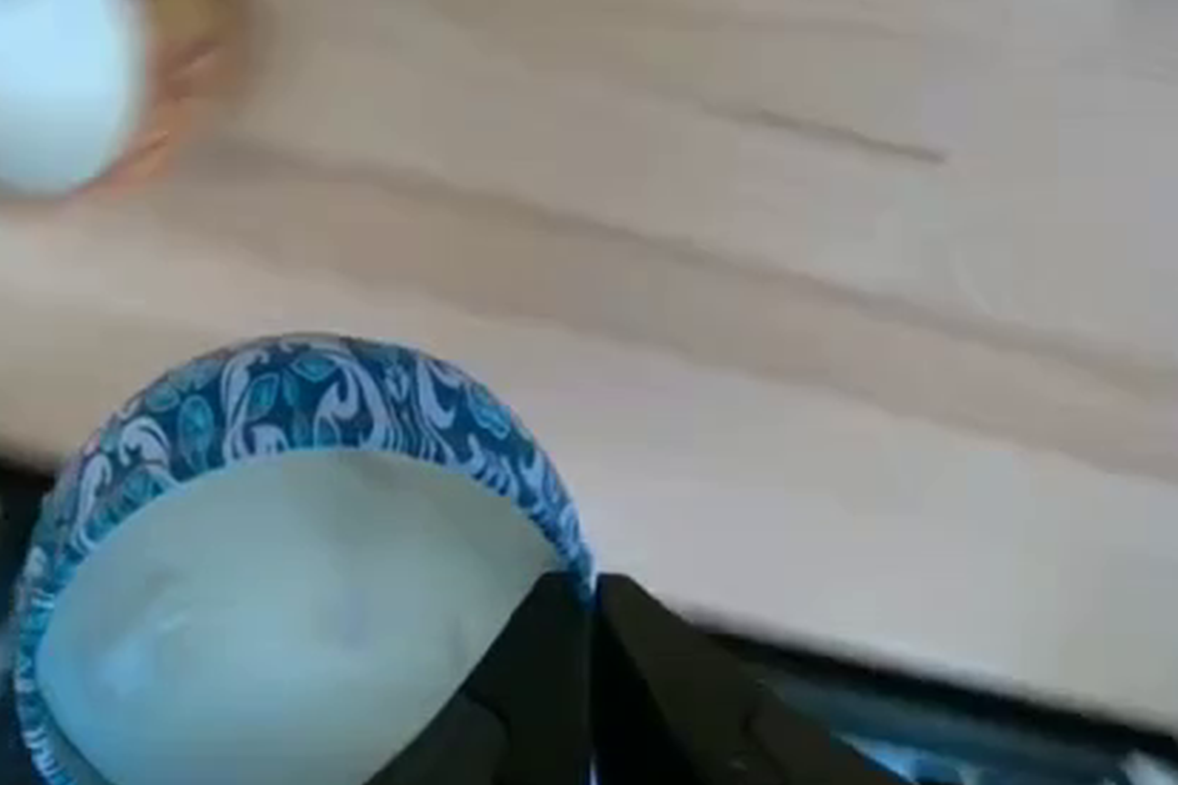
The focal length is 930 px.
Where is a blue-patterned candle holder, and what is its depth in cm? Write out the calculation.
Position in the image: (303, 529)
Opposite edges: (37, 767), (486, 391)
Apparent size = √((486 − 37)² + (767 − 391)²) = 586 px
Actual size ≈ 6.6 cm
Distance from the camera = focal length × actual size / apparent size = 930 × 6.6 / 586 = 10.5 cm
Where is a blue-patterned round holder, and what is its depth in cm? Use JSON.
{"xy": [298, 392], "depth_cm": 9.9}
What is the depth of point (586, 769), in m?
0.067
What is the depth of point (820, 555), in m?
0.223
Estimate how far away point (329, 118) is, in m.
0.177
